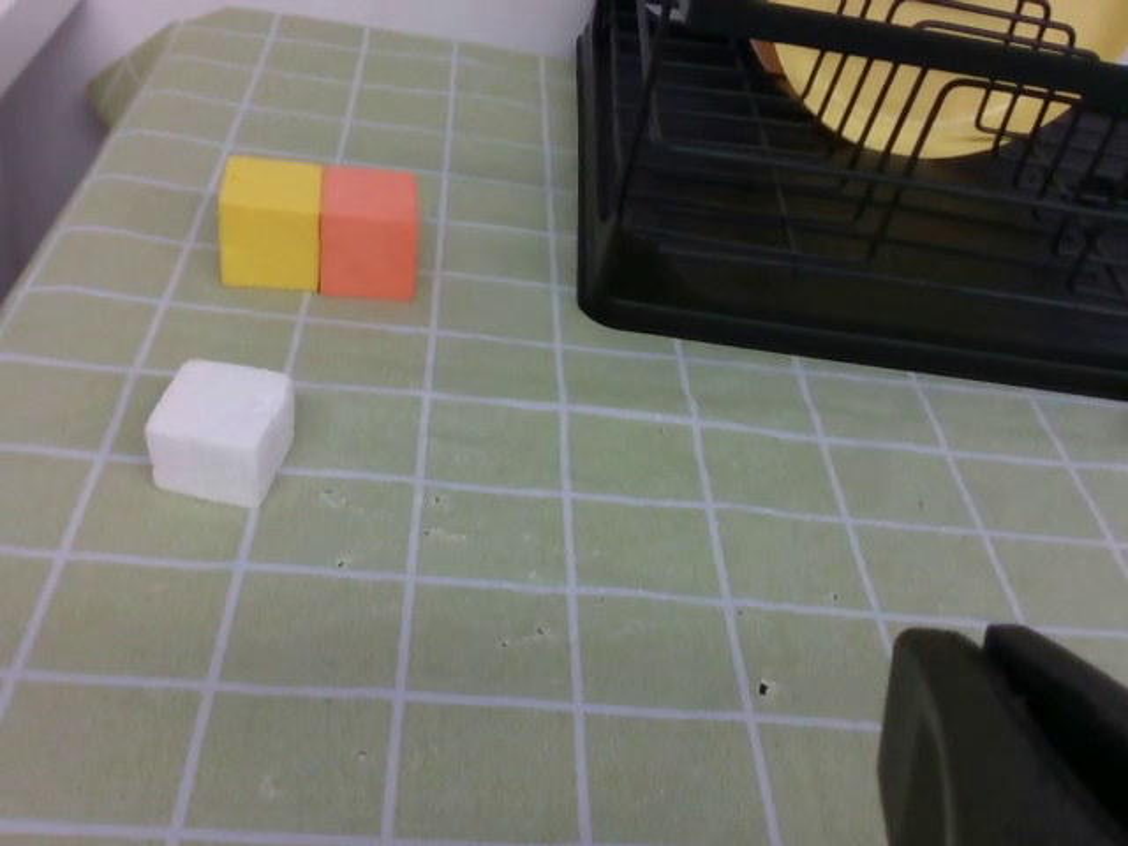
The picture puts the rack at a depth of 0.43 metres.
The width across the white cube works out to 0.04 metres.
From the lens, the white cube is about 0.32 metres away.
